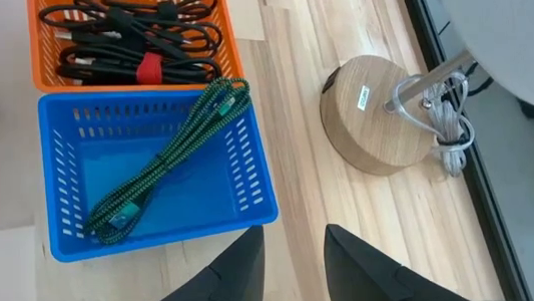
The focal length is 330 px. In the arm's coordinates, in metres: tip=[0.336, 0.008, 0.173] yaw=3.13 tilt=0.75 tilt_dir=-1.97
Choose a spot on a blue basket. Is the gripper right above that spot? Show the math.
Blue basket: at (99, 159)
Going straight down, the gripper lands at: (205, 270)
Offset right in the picture ≈ -0.095 m
Offset up in the picture ≈ 0.087 m
Picture right, in the arm's axes = (cos(yaw), sin(yaw)) = (cos(3.13), sin(3.13)) = (-1.000, 0.012)
Picture up, in the arm's axes = (-sin(yaw), cos(yaw)) = (-0.012, -1.000)
Move = offset right × picture right + offset up × picture up = -0.095 × (-1.000, 0.012) + 0.087 × (-0.012, -1.000) = (0.094, -0.088) m
Goal = tip + move = (0.336, 0.008) + (0.094, -0.088) = (0.430, -0.080) m
Length of the move = √(0.094² + (-0.088)²) = 0.129 m
Lined up (within 0.02 m)? 0.129 ≥ 0.02, so no
